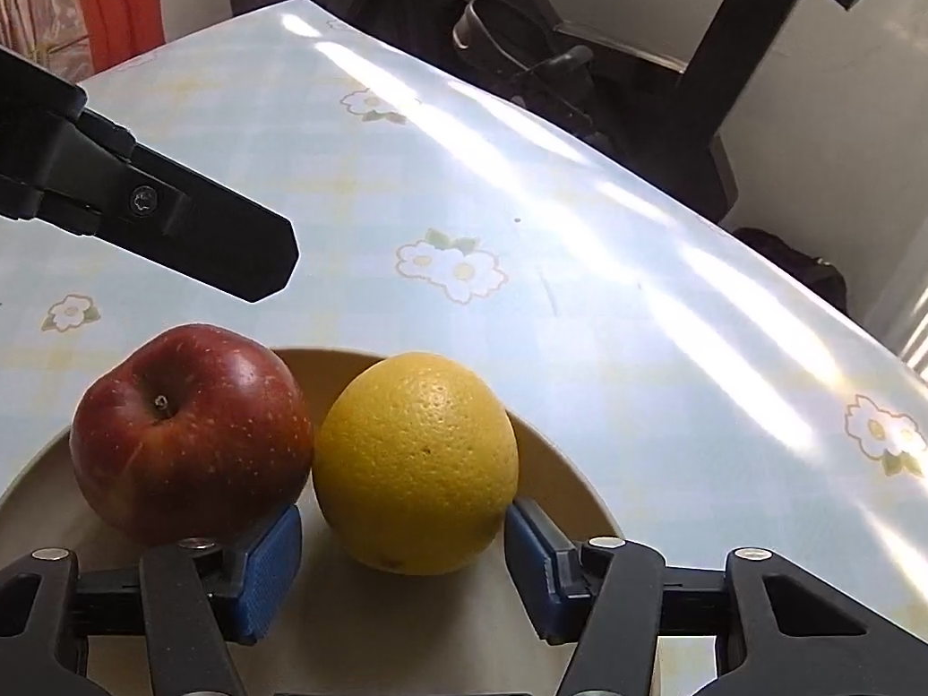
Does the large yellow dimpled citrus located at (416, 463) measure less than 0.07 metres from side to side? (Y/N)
Y.
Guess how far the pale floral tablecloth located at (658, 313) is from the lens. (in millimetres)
265 millimetres.
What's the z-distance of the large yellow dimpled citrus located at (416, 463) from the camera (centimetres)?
14 centimetres.
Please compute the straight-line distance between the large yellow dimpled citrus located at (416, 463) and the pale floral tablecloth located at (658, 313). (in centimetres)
17 centimetres.
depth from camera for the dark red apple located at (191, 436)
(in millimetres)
154 millimetres.
